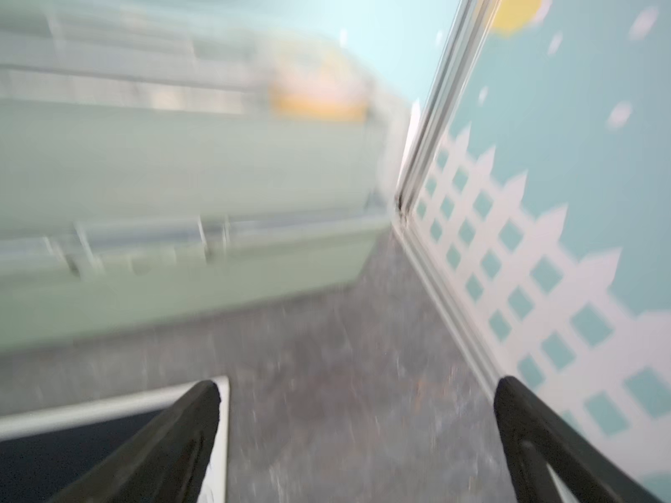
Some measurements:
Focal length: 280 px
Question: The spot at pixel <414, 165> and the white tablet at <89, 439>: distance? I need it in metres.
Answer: 0.479 metres

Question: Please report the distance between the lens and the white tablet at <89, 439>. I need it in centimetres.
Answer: 21.6 centimetres

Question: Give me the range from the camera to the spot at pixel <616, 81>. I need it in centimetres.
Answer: 21.9 centimetres

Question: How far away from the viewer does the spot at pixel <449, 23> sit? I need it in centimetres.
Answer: 39.2 centimetres

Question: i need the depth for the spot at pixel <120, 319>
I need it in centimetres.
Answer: 26.5 centimetres

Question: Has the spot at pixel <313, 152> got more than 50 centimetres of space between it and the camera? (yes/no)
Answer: no

